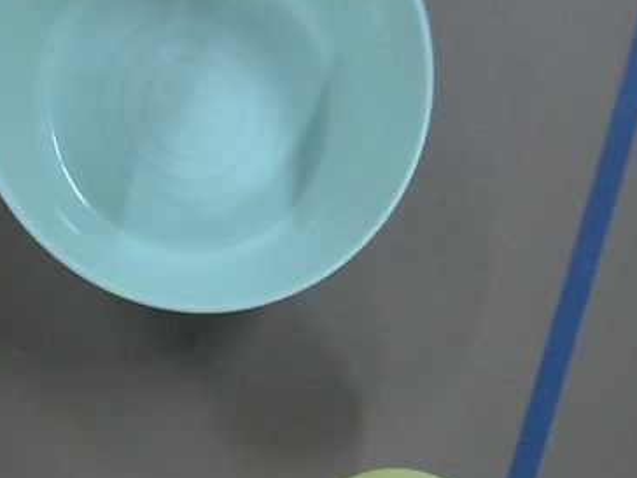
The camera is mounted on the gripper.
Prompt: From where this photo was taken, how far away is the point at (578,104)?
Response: 30.5 centimetres

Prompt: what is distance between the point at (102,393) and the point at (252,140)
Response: 10.1 centimetres

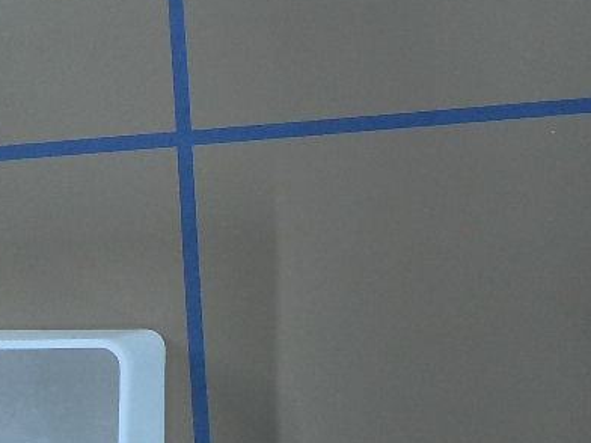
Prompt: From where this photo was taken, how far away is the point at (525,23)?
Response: 44.5 centimetres

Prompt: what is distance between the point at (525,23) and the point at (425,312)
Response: 20.0 centimetres

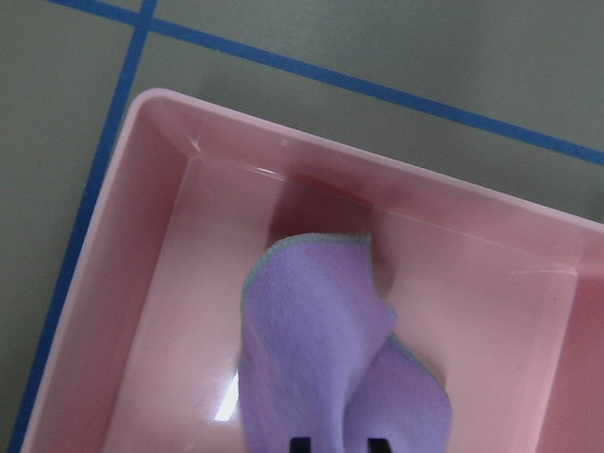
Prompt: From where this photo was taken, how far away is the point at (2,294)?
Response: 30.3 centimetres

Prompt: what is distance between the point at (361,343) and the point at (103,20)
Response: 28.8 centimetres

